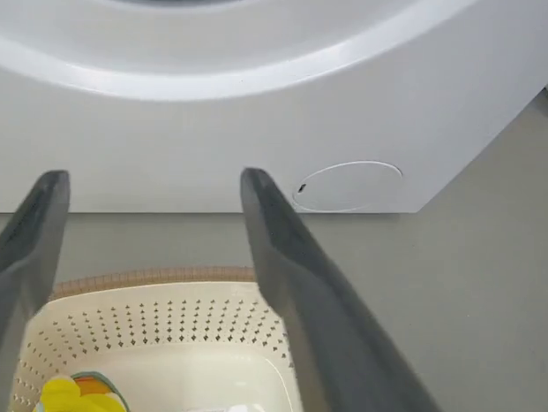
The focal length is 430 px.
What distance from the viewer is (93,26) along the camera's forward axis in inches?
11.53

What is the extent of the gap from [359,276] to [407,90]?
0.833 ft

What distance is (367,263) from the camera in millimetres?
573

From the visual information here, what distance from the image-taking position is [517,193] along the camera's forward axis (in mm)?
681

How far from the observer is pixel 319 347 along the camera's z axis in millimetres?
66

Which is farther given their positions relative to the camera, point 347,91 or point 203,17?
point 347,91

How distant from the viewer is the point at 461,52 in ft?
1.150

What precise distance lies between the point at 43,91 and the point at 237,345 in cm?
31.7

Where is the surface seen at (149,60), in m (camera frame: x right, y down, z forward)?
(-0.098, -0.116, 0.328)

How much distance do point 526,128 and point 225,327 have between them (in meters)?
0.574

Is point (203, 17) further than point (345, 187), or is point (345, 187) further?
point (345, 187)

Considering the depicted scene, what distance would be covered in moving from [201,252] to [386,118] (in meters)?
0.256

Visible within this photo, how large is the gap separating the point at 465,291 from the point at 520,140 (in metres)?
0.287

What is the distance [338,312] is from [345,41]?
309 mm

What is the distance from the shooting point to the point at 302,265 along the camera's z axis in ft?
0.250

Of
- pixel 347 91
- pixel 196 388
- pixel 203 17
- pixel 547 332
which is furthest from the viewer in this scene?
pixel 547 332

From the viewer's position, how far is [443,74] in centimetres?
36.8

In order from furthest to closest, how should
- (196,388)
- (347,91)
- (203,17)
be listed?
(196,388)
(347,91)
(203,17)

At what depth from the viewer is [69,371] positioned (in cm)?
42.1

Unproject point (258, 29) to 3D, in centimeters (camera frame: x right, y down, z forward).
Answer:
(-1.1, -13.3, 32.4)

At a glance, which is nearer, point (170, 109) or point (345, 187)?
point (170, 109)

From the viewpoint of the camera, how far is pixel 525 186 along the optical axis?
68.9 centimetres

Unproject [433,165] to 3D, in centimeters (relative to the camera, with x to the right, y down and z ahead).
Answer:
(15.8, -4.3, 49.1)
